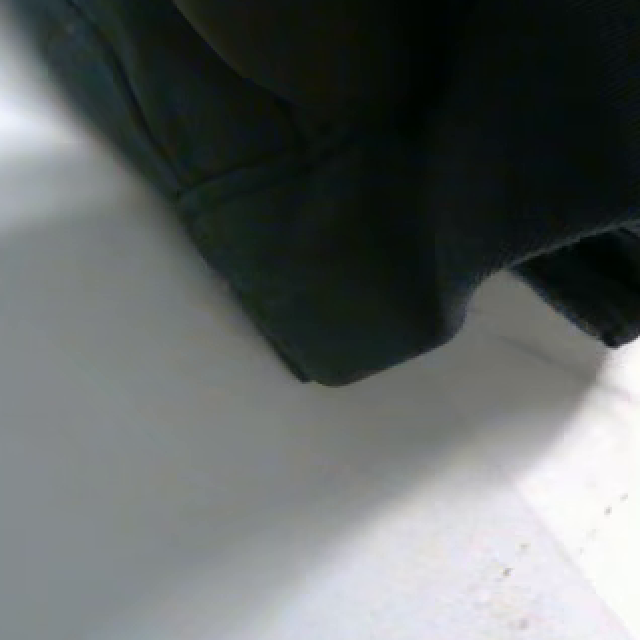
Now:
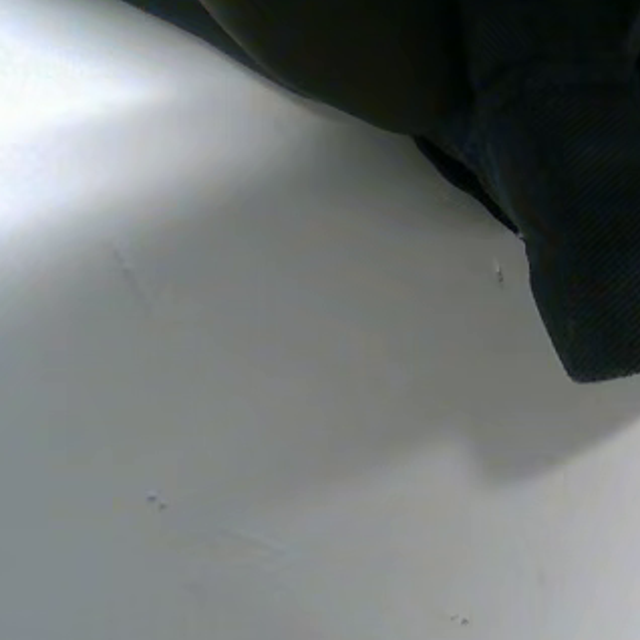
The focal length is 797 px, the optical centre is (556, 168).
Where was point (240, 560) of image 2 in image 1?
out of view
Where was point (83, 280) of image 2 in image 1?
out of view
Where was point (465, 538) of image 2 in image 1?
out of view
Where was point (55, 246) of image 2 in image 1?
out of view
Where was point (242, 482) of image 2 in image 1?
out of view
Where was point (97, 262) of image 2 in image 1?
out of view
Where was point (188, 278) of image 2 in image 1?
out of view
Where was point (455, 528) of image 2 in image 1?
out of view
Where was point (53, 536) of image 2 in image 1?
out of view
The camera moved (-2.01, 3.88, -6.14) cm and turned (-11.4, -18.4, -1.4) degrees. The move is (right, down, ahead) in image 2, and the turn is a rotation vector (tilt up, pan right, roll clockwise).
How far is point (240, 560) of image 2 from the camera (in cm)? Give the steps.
Same point in image 1: out of view, so can't triangulate
Estimated depth ~ 12.5 cm
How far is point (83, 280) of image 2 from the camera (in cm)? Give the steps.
Same point in image 1: out of view, so can't triangulate
Estimated depth ~ 13.2 cm
